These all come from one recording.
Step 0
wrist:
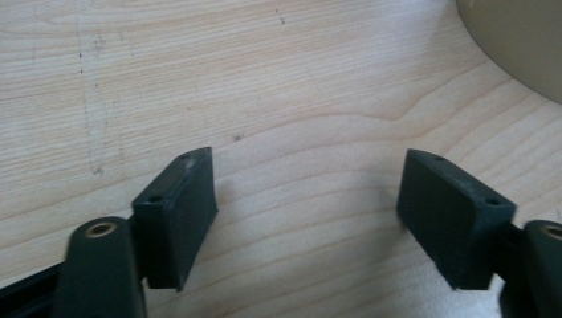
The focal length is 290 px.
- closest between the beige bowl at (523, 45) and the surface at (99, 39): the beige bowl at (523, 45)
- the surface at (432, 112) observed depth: 0.124 m
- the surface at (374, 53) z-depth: 0.138 m
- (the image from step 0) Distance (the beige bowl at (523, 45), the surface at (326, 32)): 0.085 m
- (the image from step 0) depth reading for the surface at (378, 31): 0.144 m
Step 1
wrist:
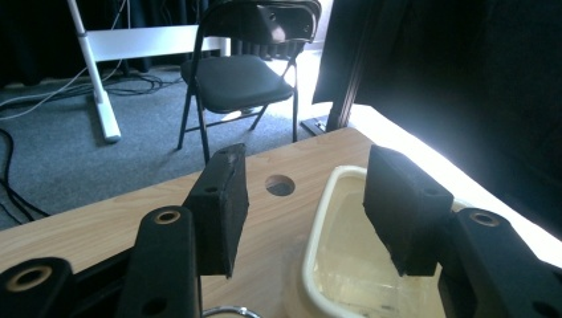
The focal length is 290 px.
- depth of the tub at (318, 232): 0.231 m
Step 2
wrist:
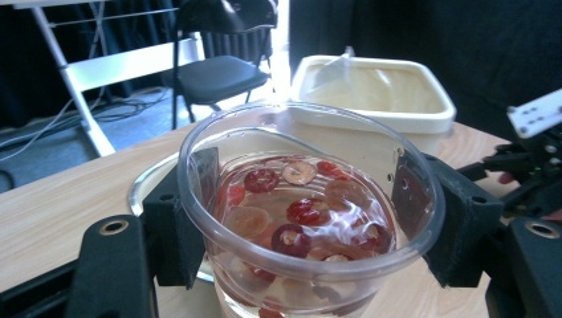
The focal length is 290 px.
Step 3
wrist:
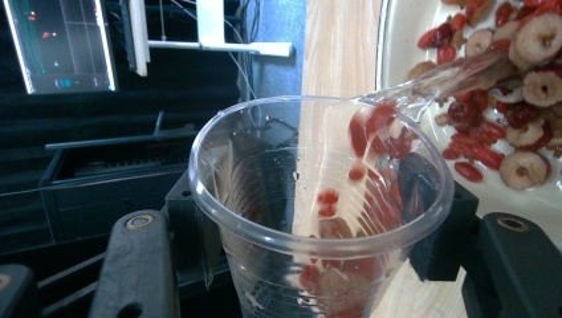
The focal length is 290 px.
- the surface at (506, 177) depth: 0.127 m
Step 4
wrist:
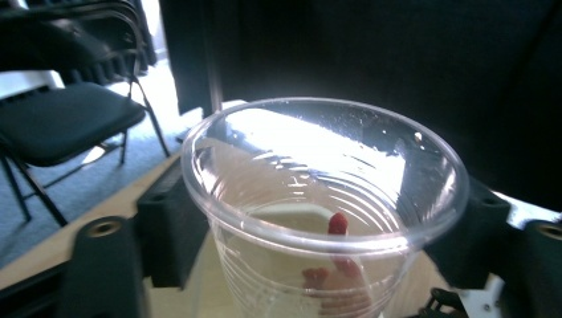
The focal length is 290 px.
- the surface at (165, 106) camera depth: 1.805 m
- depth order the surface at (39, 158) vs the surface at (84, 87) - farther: the surface at (84, 87)
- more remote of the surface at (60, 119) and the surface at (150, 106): the surface at (150, 106)
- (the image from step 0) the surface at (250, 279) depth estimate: 0.096 m
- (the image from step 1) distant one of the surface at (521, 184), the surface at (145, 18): the surface at (145, 18)
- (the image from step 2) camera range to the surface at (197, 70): 1.224 m
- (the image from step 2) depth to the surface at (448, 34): 1.187 m
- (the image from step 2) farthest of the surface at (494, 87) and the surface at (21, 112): the surface at (21, 112)
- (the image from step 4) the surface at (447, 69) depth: 0.974 m
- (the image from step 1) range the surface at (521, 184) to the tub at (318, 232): 1.182 m
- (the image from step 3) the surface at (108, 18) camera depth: 1.387 m
